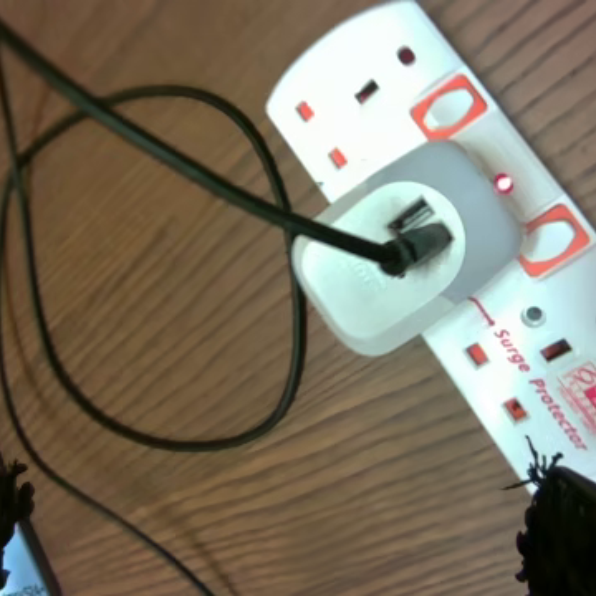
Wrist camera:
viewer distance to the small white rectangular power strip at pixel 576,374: 172 millimetres.
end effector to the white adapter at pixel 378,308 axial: 81 millimetres.
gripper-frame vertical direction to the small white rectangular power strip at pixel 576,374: Down.
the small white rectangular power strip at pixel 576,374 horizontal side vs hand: Right.
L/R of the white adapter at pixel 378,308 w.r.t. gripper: Right.
